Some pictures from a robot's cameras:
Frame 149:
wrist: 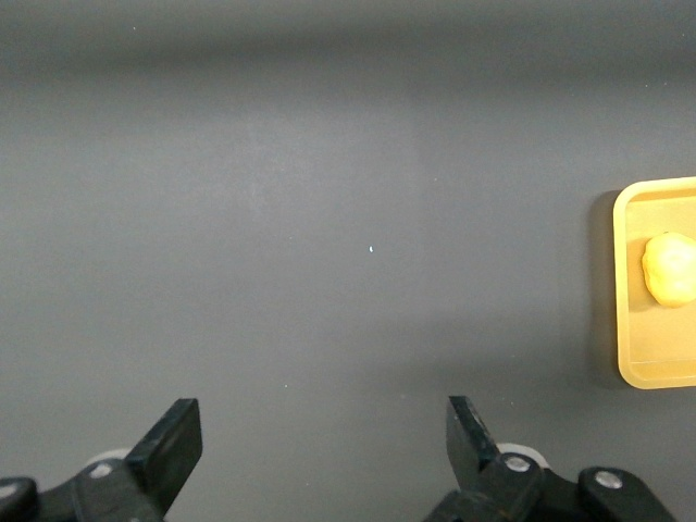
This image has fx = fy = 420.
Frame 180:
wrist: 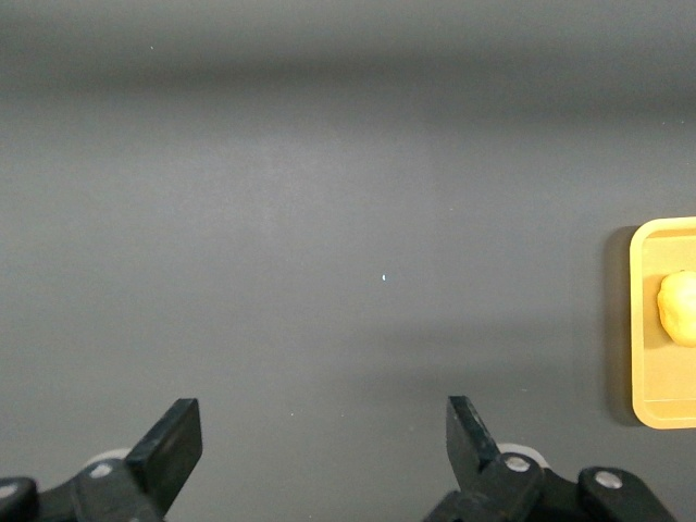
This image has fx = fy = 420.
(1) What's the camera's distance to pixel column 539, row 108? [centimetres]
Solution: 53.1 cm
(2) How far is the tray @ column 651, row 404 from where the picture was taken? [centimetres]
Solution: 54.3 cm
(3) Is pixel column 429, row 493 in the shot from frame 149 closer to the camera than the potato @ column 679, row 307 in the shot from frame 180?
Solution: no
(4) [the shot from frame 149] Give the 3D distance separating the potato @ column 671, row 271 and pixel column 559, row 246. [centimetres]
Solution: 12.6 cm
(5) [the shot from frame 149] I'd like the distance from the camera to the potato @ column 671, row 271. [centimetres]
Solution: 50.3 cm
